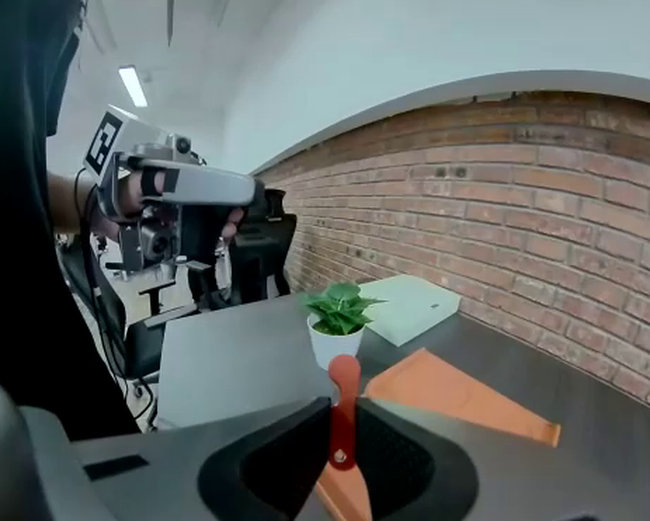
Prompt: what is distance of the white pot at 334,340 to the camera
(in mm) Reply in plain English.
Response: It's about 348 mm away.

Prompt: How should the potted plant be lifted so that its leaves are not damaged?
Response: Grip the pot, not the leaves.

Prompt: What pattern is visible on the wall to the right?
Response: The wall shows rows of bricks separated by mortar lines.

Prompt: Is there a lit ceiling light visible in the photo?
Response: Yes, a lit ceiling light is visible.

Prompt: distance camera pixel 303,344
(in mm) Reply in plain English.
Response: Around 475 mm.

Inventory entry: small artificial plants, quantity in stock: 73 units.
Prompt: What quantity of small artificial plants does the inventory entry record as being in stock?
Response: The entry records 73 units in stock.

